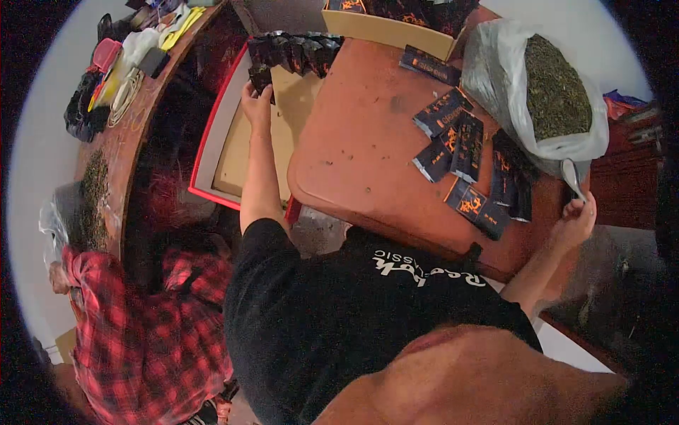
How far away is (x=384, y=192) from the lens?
0.375m

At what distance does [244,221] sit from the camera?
37.1 cm

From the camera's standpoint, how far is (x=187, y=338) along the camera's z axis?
342 mm

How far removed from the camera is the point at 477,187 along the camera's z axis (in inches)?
13.21

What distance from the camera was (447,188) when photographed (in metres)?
0.351

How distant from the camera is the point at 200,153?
1.685 ft

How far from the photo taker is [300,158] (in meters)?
0.406

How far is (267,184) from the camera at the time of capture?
0.412m
